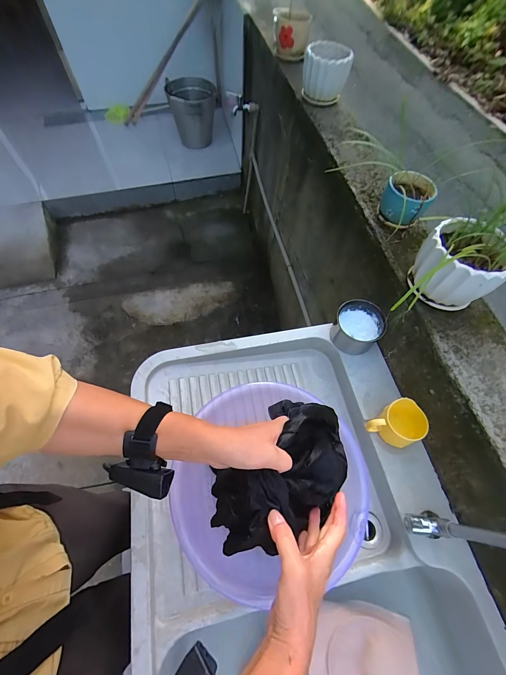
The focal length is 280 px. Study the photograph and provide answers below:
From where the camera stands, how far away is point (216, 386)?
0.660m

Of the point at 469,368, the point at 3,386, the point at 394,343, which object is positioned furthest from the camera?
the point at 394,343

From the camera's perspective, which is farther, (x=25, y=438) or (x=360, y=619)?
(x=360, y=619)

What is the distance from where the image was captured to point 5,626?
0.297 metres

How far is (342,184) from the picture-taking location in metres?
0.744

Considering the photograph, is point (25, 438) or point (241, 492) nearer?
point (25, 438)

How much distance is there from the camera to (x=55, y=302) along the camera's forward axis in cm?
158.2

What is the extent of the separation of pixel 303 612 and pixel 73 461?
1260 millimetres

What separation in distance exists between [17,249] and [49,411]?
184.7cm

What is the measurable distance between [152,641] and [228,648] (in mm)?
118

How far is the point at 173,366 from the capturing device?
649mm

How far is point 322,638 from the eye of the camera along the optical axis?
52.2 centimetres

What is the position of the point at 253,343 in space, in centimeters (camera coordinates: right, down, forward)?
(0.1, 1.5, 67.0)

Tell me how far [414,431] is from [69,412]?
1.811ft

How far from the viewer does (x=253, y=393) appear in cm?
52.9

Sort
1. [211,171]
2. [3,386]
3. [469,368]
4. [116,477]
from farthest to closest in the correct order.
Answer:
[211,171] → [469,368] → [116,477] → [3,386]

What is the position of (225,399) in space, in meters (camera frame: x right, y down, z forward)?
(-0.051, 0.115, 0.524)

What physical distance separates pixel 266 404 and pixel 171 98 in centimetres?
200.4

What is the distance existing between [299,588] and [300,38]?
1496 millimetres

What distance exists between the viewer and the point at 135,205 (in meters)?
1.786

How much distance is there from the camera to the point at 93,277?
5.503ft

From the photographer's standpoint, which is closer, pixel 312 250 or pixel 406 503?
pixel 406 503

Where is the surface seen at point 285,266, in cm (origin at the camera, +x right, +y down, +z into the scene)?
(14.9, -32.3, 129.9)
